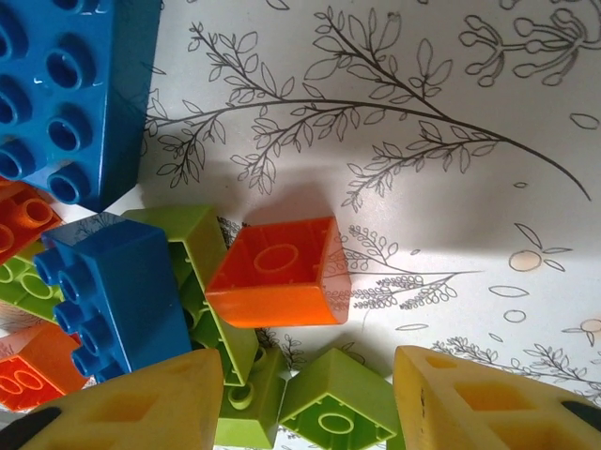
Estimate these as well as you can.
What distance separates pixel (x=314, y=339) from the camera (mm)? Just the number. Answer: 144
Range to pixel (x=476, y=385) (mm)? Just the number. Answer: 71
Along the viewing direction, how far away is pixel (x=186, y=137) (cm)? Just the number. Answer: 10.7
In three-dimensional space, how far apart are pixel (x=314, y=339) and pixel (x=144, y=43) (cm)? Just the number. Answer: 11.4
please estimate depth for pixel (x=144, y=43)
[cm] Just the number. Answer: 8.9
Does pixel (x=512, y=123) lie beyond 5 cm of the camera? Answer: Yes.
